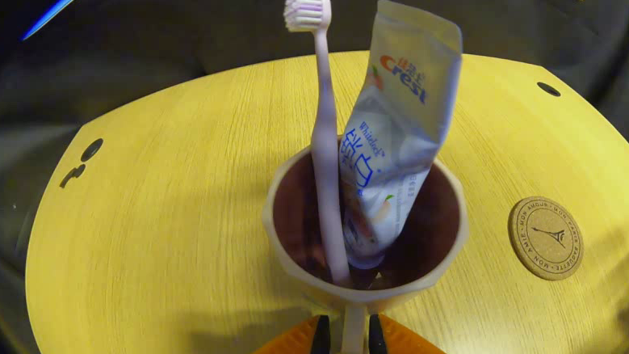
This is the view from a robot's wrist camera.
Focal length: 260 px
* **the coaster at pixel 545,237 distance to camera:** 16 centimeters
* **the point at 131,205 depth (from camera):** 24 centimeters
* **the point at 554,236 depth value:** 16 centimeters
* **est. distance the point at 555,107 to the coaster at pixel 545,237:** 32 centimeters
